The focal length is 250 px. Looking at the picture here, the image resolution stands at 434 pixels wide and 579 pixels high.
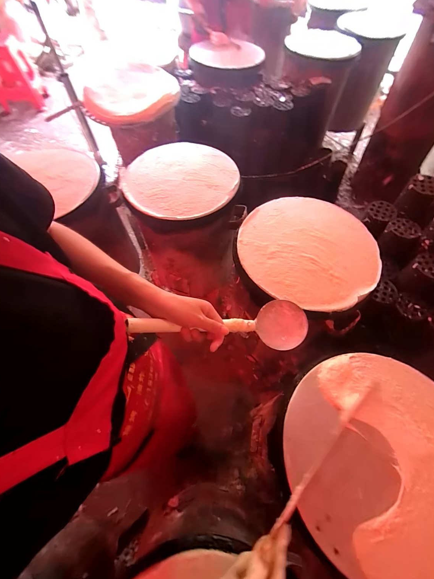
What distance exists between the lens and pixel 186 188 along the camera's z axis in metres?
0.787

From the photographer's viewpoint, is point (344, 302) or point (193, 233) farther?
point (193, 233)

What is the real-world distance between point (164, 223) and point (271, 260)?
349 mm

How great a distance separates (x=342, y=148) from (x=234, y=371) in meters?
2.036

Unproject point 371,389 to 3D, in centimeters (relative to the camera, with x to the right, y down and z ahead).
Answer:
(31.5, 20.5, 49.3)

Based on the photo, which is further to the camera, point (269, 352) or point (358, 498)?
point (269, 352)

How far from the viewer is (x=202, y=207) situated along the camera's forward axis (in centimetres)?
74.5

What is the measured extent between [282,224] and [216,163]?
347 millimetres

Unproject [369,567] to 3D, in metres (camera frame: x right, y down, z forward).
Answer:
(0.233, 0.426, 0.364)

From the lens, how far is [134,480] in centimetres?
107.4

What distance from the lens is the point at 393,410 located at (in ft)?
1.548

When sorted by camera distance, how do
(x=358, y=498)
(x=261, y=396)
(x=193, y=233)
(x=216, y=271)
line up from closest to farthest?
(x=358, y=498), (x=193, y=233), (x=216, y=271), (x=261, y=396)

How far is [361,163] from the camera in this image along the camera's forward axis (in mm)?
1667

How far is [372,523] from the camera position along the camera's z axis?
0.389 metres

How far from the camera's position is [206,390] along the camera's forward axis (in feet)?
4.228

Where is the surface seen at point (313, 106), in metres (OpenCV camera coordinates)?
(0.458, -0.864, 1.169)

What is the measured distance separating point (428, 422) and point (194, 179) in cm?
84.9

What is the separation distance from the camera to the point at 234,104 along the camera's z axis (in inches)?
48.72

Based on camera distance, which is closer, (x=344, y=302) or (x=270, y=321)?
(x=270, y=321)

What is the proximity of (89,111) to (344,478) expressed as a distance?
138.2cm

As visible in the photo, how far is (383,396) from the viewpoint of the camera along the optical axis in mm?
486

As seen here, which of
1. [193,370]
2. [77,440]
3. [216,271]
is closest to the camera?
[77,440]

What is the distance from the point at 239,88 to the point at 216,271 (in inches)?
38.63
